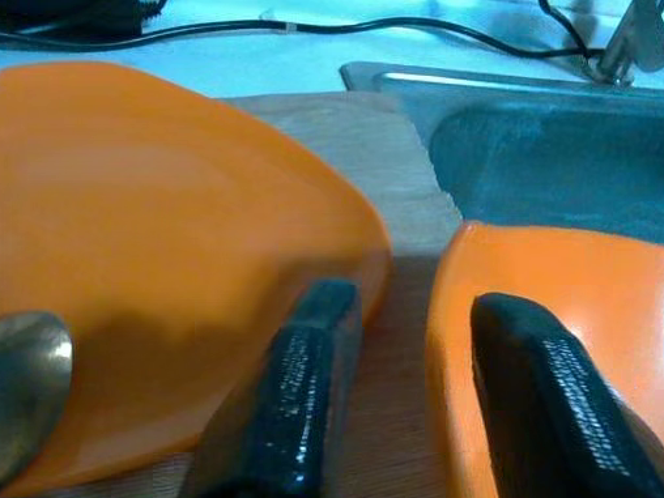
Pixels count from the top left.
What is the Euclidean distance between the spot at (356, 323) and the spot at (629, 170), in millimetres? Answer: About 504 millimetres, straight-line.
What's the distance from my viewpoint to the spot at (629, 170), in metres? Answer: It's about 0.501 metres away.
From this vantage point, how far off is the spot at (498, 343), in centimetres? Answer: Depth: 8.3 centimetres.
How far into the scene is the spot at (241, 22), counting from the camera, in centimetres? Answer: It's 41.1 centimetres away.
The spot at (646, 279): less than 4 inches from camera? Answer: no
